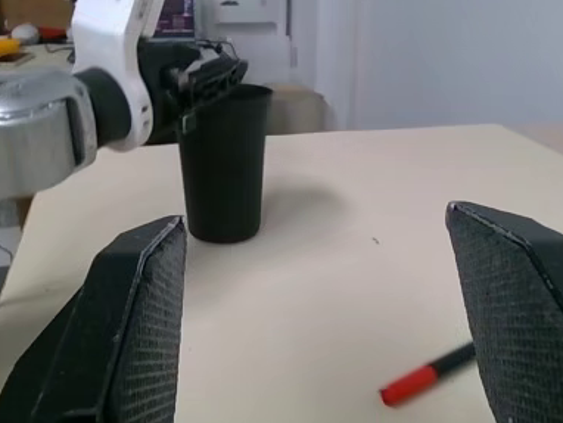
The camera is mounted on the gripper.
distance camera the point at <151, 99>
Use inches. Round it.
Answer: 14 inches
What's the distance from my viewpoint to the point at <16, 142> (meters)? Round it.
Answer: 0.28 meters
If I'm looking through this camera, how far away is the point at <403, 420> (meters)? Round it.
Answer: 0.30 meters
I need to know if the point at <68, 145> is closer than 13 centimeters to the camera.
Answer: no
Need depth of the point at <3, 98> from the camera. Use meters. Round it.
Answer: 0.29 meters
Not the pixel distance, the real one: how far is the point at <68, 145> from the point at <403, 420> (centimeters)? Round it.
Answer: 23 centimeters
